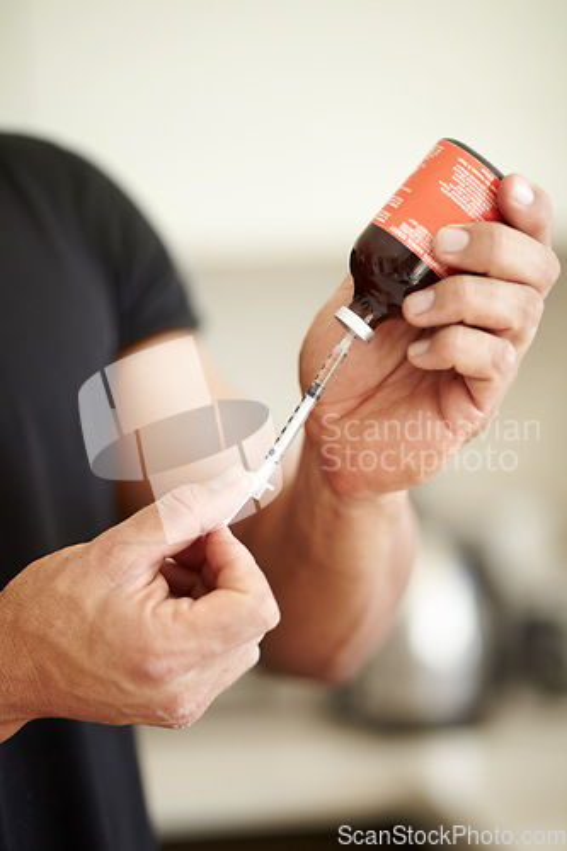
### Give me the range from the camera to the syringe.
It's roughly 50.6 cm from the lens.

